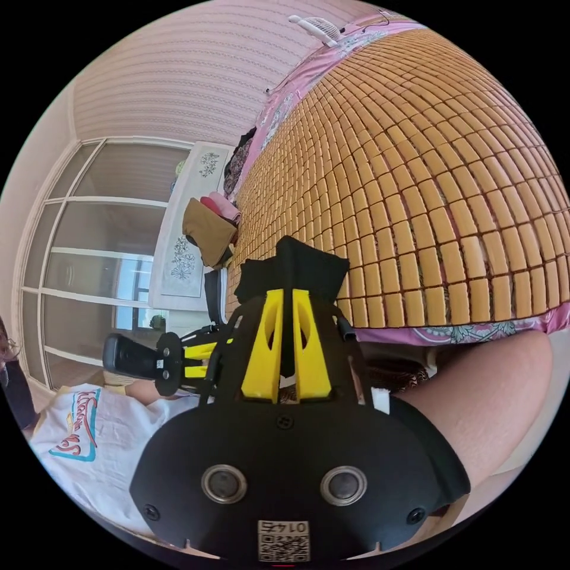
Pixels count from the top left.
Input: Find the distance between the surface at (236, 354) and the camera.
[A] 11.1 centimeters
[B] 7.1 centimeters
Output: B
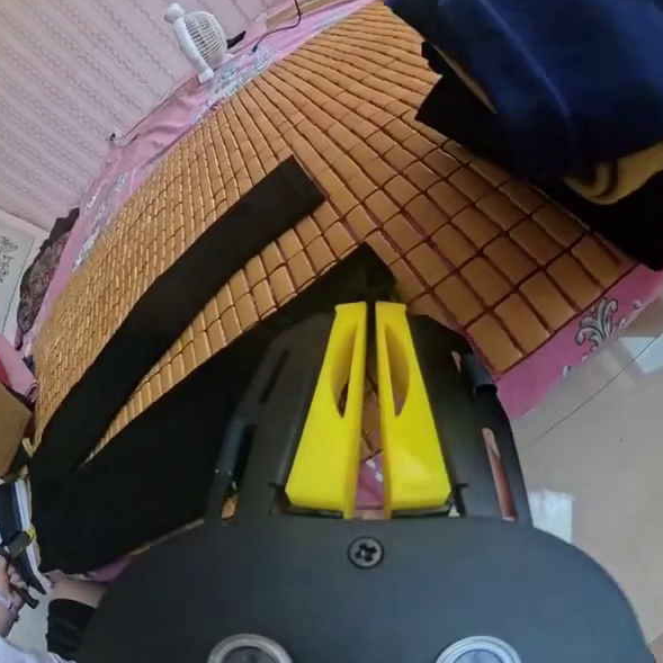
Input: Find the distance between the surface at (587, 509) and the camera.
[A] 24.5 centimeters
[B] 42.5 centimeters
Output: B
